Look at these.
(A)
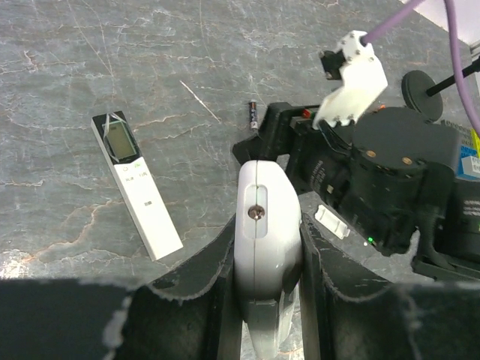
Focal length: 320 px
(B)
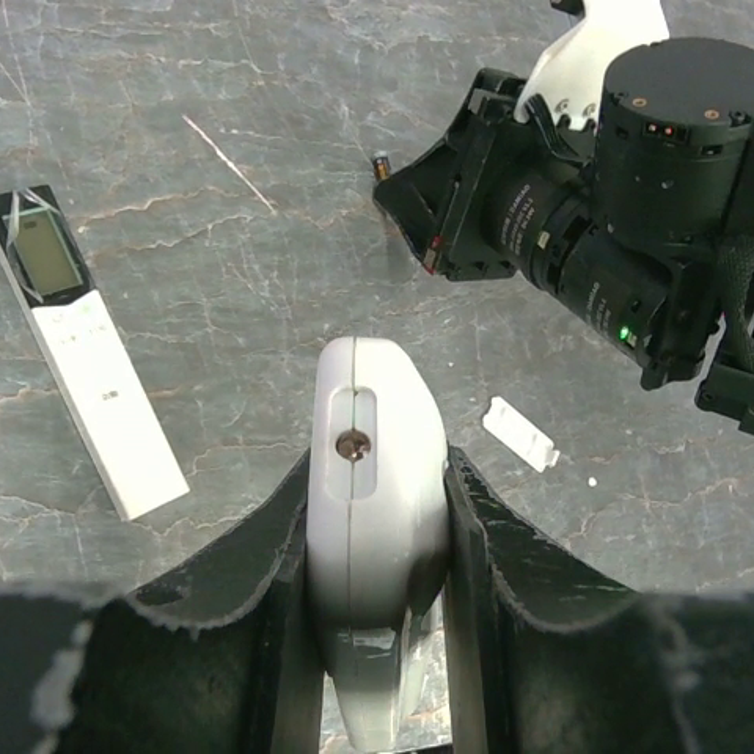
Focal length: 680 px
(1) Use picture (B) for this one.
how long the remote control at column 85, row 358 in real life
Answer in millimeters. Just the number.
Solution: 148
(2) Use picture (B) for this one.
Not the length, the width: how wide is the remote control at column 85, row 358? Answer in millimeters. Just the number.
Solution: 31
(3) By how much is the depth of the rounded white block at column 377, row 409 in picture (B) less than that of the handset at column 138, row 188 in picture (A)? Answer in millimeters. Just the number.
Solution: 209
